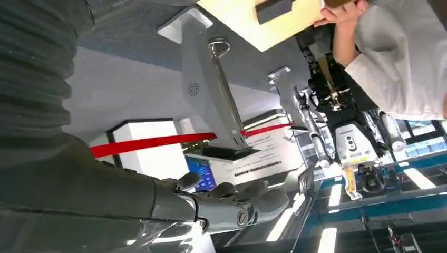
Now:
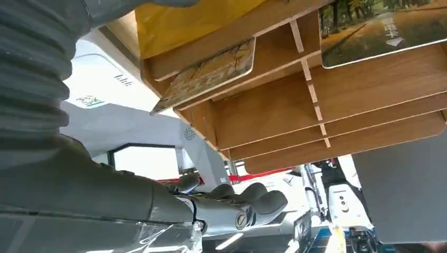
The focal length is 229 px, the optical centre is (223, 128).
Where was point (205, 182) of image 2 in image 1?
[216, 135]
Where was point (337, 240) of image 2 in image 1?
[347, 178]
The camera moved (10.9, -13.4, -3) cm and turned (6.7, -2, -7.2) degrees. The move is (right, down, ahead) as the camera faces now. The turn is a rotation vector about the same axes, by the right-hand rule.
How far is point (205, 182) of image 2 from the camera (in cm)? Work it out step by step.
Same point in image 1: (216, 135)
Lens distortion: small
Corrected for the turn = (216, 135) rotated by (-6.7, 2, 7.2) degrees = (221, 162)
Disparity in y = 162 - 182 = -20 px
Pixels from centre = 162 - 128 = 34 px
Depth = (focal length * move down - pixels from centre * move ahead) / disparity = (229 * (-13.4) - 34 * (-3)) / (-20) = (-3068.6 - (-102)) / (-20) = -2966.6 / (-20) = 148.3 cm
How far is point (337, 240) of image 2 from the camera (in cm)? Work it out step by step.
Same point in image 1: (347, 178)
Lens distortion: small
Corrected for the turn = (347, 178) rotated by (-6.7, 2, 7.2) degrees = (353, 225)
Disparity in x = 353 - 337 = 16 px
Pixels from centre = 353 - 223 = 130 px
Depth = (focal length * move right - pixels from centre * move ahead) / disparity = (229 * 10.9 - 130 * (-3)) / 16 = (2496.1 - (-390)) / 16 = 2886.1 / 16 = 180.4 cm
